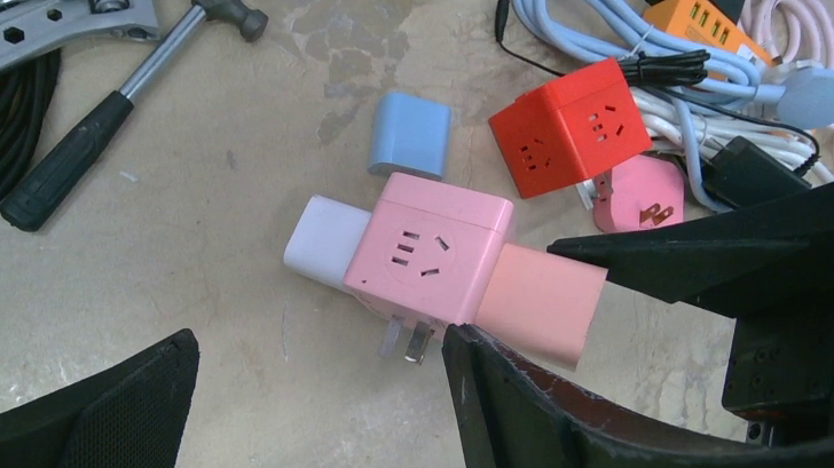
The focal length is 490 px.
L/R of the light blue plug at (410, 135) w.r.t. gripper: Right.
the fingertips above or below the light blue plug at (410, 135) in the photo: Below.
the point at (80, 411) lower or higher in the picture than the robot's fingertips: Lower.
